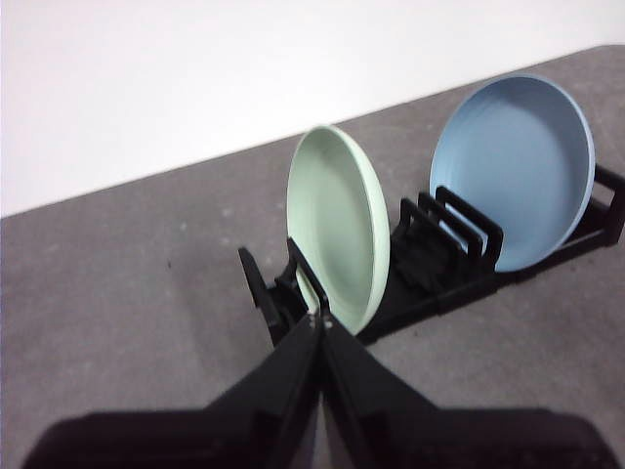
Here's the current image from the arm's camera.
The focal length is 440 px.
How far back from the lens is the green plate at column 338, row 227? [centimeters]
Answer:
The z-distance from the camera to the green plate at column 338, row 227 is 43.6 centimeters.
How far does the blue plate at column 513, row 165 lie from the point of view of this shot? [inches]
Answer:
The blue plate at column 513, row 165 sits 19.1 inches from the camera.
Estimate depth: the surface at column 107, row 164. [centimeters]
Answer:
In this image, the depth of the surface at column 107, row 164 is roughly 74.4 centimeters.
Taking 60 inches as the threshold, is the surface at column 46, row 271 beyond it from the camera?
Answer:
No.
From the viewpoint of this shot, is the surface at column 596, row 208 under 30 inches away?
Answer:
Yes.
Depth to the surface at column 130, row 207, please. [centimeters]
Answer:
The estimated depth of the surface at column 130, row 207 from the camera is 69.5 centimeters.
